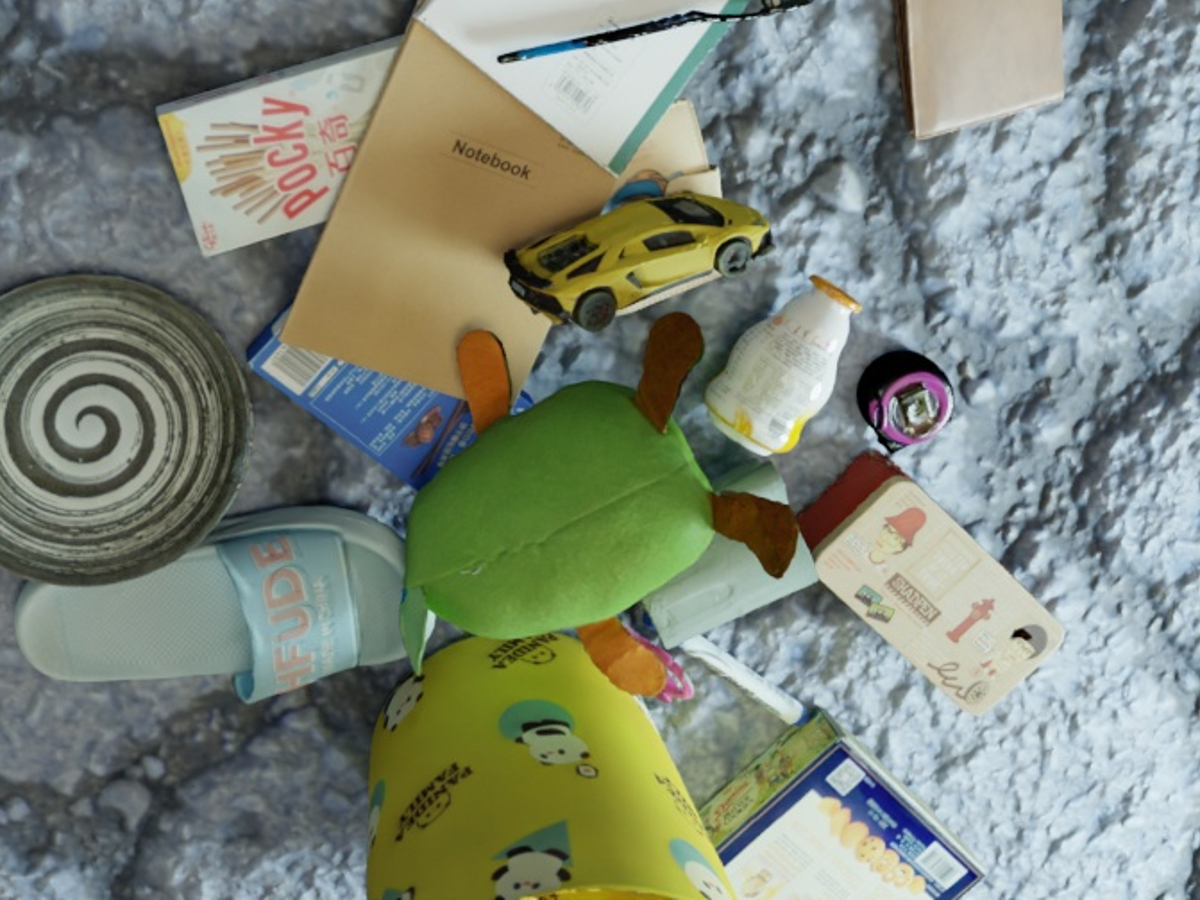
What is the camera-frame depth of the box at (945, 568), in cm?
105.7
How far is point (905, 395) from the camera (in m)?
1.002
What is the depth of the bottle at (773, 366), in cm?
98.2
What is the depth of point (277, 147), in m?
0.883
